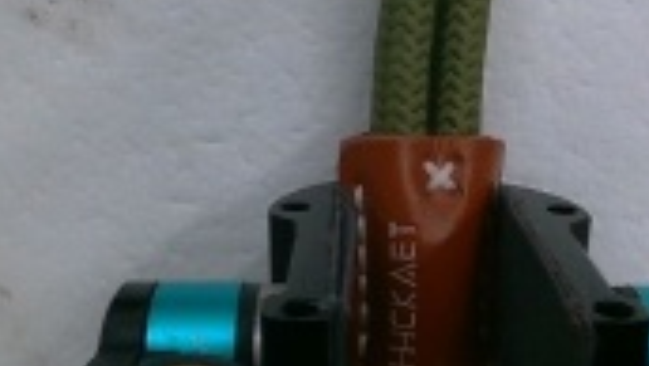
Is it more than 20 cm from the camera to the point at [175, 292]? Answer in JSON. -> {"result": false}
How far back from the lens is the point at [594, 24] in cm? Round it. Answer in JSON. -> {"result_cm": 11}
Compare the depth of the point at [1, 266] and the point at [371, 262]; which is closer to the camera? Answer in JSON. -> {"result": "point at [371, 262]"}
Give me the direct distance from the point at [594, 24] to the point at [1, 266]. [cm] Round it. Answer in JSON. -> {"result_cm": 9}
Distance from the point at [405, 141] to the point at [507, 88] in cm? Round it. Answer in JSON. -> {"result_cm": 3}
